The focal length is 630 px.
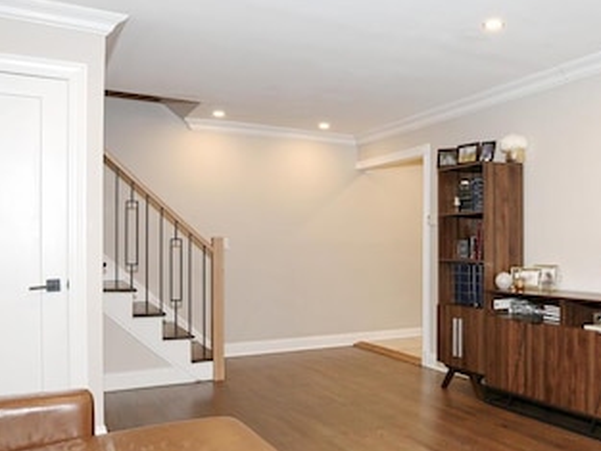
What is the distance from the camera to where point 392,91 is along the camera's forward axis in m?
5.48

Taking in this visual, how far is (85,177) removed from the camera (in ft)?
13.1

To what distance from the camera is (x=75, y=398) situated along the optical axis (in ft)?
9.19

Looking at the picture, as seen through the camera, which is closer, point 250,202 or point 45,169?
point 45,169

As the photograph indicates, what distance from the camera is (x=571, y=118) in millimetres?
4511

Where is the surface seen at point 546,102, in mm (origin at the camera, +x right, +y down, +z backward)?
(1941, -974, -4769)

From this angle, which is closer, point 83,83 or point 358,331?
point 83,83

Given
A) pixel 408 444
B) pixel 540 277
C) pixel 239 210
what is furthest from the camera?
pixel 239 210

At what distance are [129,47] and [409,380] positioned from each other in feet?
11.4

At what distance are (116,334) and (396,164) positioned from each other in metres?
3.39

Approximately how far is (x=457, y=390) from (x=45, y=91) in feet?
12.1

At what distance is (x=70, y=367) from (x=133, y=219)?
120 inches

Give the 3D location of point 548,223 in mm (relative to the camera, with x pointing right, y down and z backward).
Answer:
(1956, -17, -4738)

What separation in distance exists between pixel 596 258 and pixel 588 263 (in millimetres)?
88

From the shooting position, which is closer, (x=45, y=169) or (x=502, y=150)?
(x=45, y=169)

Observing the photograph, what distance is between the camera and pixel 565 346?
3915 mm

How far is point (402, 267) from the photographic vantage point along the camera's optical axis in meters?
8.10

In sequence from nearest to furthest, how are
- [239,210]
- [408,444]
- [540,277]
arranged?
[408,444]
[540,277]
[239,210]

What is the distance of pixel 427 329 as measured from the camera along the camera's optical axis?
6.21 metres

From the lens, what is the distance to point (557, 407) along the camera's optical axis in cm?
403

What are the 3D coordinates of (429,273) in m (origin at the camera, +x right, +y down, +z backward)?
(1.30, 0.49, -6.21)

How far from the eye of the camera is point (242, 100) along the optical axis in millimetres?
6147

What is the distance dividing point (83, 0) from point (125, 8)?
0.21 meters
